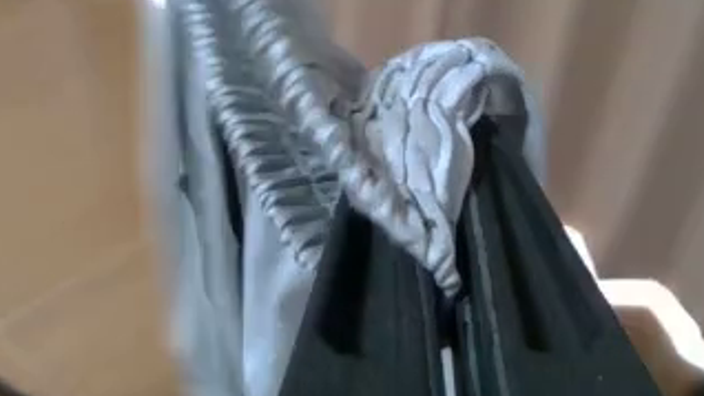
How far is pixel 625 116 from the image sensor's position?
1.070 meters

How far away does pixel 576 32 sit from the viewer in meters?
1.034

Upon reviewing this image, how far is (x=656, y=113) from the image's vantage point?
103.7cm

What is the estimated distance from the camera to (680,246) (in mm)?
1134

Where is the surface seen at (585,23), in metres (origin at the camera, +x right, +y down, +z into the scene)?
(0.337, -0.250, 1.012)

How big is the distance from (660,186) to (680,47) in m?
0.238

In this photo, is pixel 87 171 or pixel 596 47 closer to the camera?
pixel 596 47

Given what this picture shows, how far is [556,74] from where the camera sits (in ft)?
3.597

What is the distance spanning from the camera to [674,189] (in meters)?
1.083

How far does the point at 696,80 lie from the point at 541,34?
23.3 cm

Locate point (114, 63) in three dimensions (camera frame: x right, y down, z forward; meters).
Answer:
(-0.545, -0.312, 1.674)

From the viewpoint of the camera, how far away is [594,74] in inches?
41.29

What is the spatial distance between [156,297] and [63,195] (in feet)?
1.039

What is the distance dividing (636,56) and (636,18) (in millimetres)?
60

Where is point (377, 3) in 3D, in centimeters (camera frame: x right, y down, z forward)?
(4.7, -33.3, 122.5)

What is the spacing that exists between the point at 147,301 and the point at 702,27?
0.935m

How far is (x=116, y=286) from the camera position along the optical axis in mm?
1234

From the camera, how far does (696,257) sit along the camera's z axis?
1130 millimetres

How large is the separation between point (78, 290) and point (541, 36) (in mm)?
858
